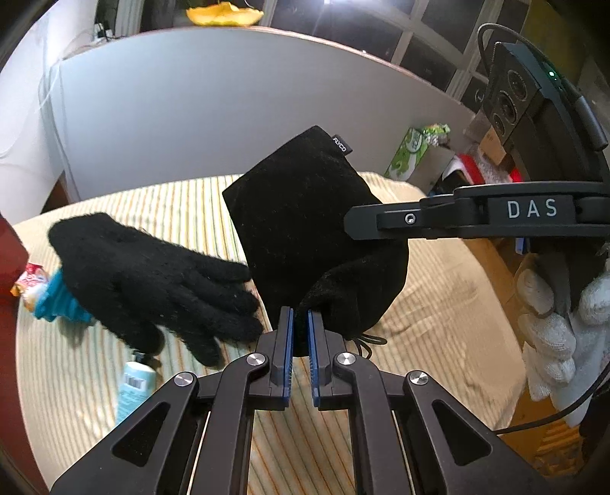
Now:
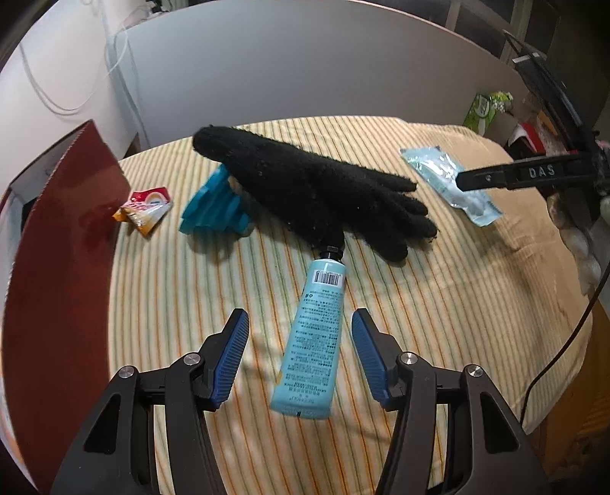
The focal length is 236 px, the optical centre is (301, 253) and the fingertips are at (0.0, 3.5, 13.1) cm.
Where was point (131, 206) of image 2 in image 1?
[23, 281]
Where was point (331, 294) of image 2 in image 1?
[136, 396]
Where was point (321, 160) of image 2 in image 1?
[130, 266]
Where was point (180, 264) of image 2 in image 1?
[53, 343]
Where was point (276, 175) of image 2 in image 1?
[88, 287]
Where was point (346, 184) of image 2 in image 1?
[145, 293]
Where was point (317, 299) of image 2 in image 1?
[127, 398]
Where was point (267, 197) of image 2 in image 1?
[86, 306]
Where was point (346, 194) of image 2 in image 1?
[146, 302]
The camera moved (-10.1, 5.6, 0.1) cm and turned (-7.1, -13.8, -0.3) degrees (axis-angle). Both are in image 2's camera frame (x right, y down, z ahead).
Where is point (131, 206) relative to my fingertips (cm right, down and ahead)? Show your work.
In image 1: (23, 281)
Lens distortion: too large to triangulate
Estimated depth ~ 17.8 cm
Right of the camera ~ -16.1 cm
Down from the camera ~ -4.5 cm
Offset = (right, down, depth) - fingertips = (-16.1, -4.5, 17.8) - (0.0, 3.5, 13.1) = (-16.1, -8.0, 4.7) cm
Would closing now pinch that exact spot? no
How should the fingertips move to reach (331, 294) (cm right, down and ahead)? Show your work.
In image 1: (136, 396)
Lens distortion: too large to triangulate
Estimated depth ~ 14.3 cm
Right of the camera = (x - centre x) * depth / focal length = (331 - 301) * 14.3 / 236 = 1.8 cm
Down from the camera = (y - centre y) * depth / focal length = (294 - 253) * 14.3 / 236 = 2.5 cm
Offset = (right, down, depth) - fingertips = (1.8, 2.5, 14.3) - (0.0, 3.5, 13.1) = (1.8, -1.0, 1.2) cm
Would closing now pinch that exact spot? maybe
